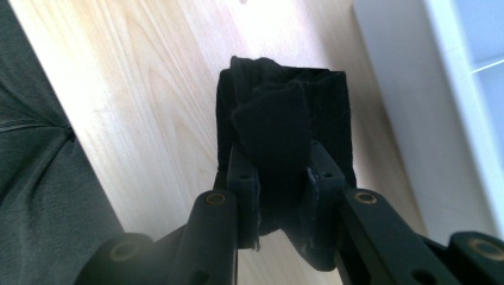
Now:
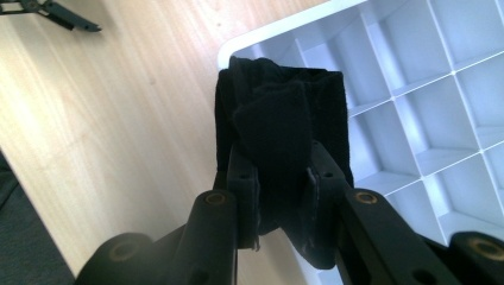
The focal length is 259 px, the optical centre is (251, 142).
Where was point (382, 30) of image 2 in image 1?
out of view
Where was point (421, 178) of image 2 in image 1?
out of view
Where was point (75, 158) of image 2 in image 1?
[139, 99]
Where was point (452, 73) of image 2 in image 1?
out of view
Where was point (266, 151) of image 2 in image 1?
moved
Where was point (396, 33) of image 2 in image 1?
out of view
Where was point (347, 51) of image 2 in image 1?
out of view
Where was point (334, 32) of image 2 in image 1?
out of view
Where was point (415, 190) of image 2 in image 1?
out of view
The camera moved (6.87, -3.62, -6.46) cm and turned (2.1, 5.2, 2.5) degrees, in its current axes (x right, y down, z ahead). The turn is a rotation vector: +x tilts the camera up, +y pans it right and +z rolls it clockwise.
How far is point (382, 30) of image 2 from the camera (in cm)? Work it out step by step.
Match in image 1: out of view, so can't triangulate
Depth ≈ 26.4 cm
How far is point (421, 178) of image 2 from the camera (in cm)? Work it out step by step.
Match in image 1: out of view, so can't triangulate
Depth ≈ 21.7 cm
